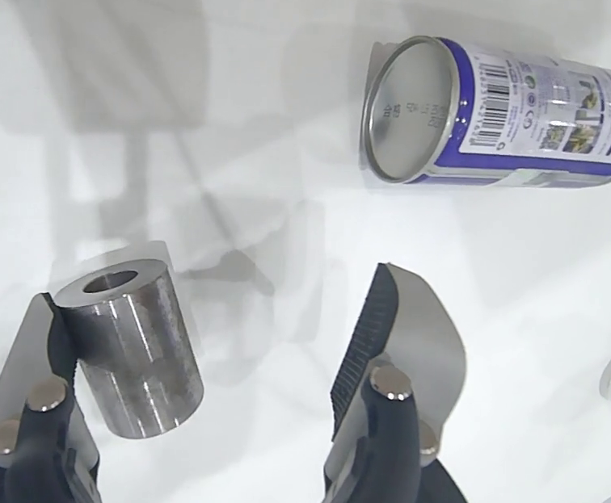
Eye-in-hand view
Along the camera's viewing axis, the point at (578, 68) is 15 cm out.
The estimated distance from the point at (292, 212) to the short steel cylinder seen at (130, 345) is 8 cm.
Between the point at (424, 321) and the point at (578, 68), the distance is 12 cm.
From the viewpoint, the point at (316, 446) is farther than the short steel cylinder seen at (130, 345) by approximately 10 cm.
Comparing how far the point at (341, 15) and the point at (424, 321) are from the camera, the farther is the point at (341, 15).
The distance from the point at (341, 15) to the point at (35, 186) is 13 cm.
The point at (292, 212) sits 16 cm from the camera.
